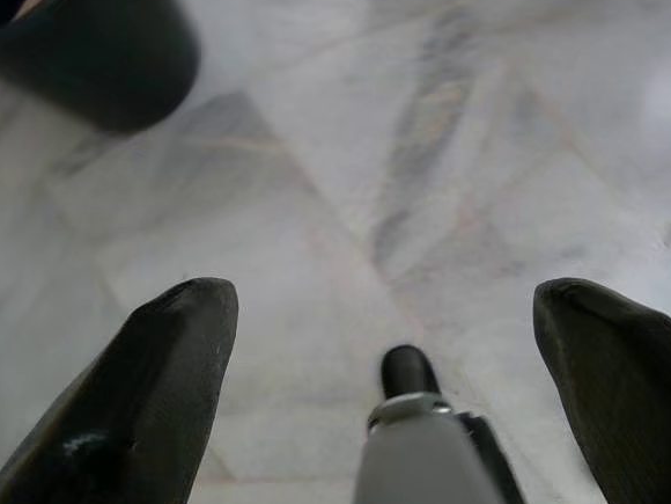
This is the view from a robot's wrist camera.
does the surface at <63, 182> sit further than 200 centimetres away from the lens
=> No
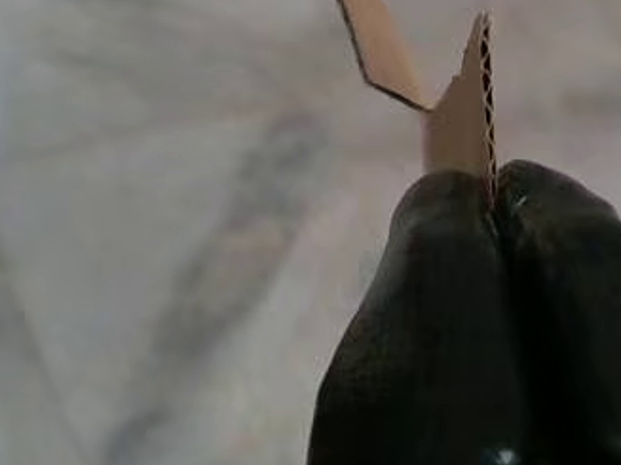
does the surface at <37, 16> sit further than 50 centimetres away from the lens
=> Yes
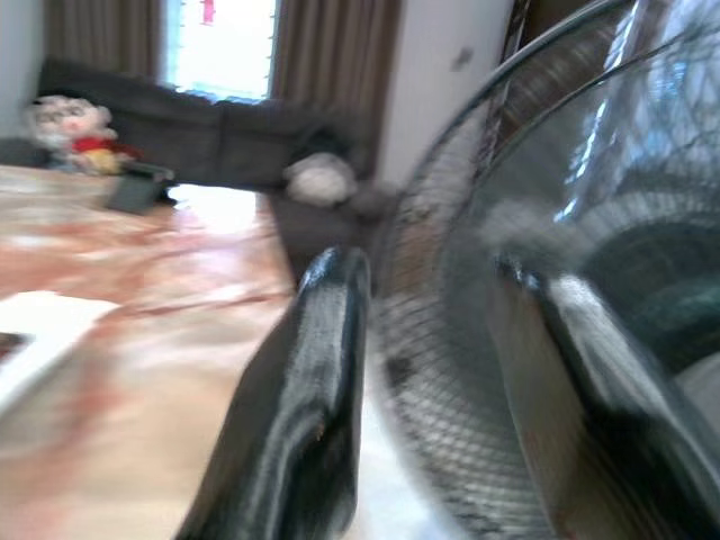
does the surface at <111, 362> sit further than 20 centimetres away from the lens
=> Yes
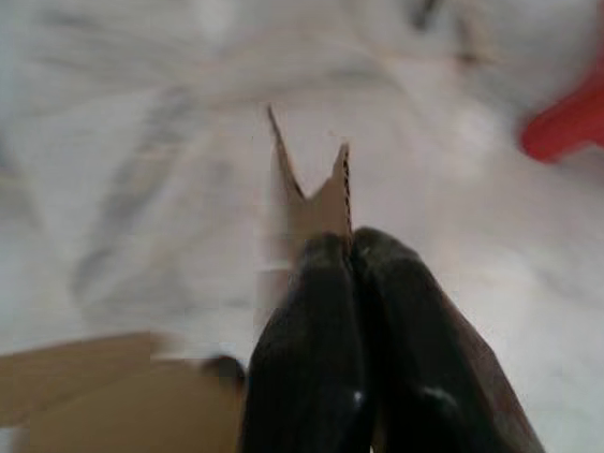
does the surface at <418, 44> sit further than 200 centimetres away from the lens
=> No
